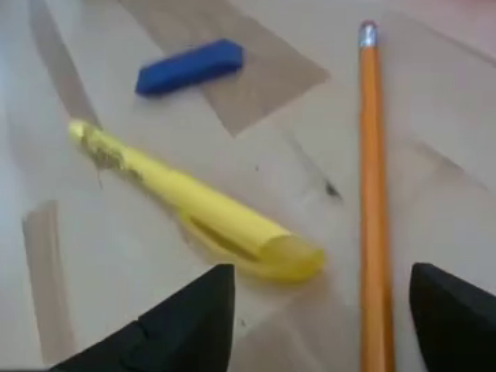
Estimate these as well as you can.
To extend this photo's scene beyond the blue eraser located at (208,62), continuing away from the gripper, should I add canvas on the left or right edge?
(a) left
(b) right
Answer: (a) left
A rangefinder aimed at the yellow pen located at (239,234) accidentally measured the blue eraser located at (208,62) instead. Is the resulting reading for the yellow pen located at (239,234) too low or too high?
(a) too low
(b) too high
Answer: (b) too high
